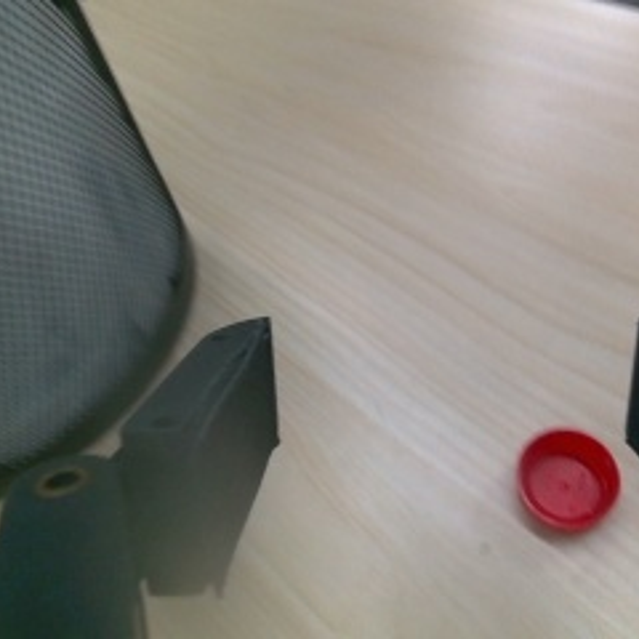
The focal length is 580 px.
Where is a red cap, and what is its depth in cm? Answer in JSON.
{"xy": [568, 467], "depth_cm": 19.7}
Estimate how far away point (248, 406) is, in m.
0.088
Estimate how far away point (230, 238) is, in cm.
28.6
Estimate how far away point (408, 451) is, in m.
0.210
